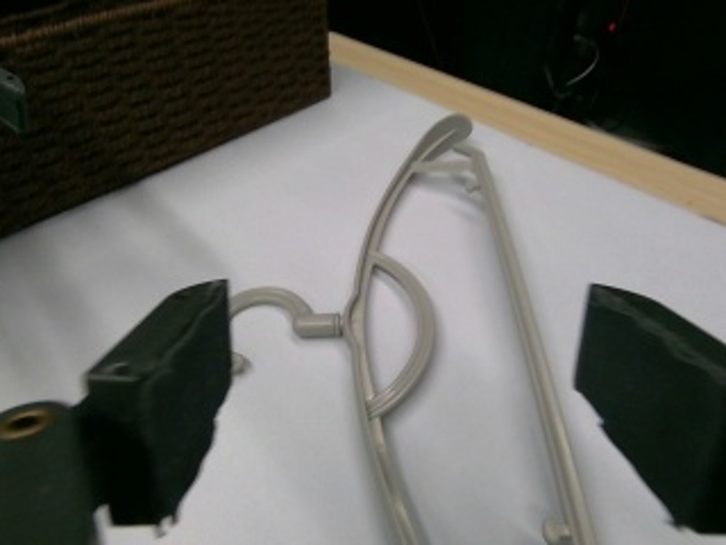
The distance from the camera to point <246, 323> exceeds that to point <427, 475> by 2.7 inches.
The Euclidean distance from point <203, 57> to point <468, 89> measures 11.4 inches.
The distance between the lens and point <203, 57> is 15.4 inches.
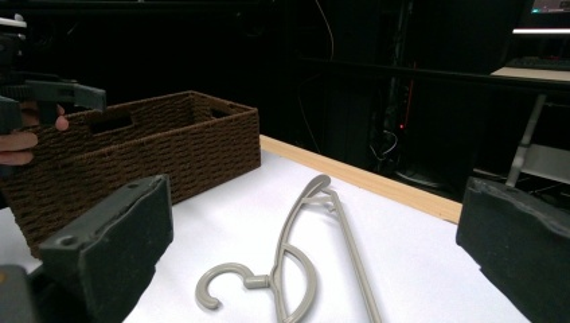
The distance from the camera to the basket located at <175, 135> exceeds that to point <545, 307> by 15.5 inches.
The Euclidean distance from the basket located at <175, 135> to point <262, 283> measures 10.4 inches.
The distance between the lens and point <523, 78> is 31.8 inches.
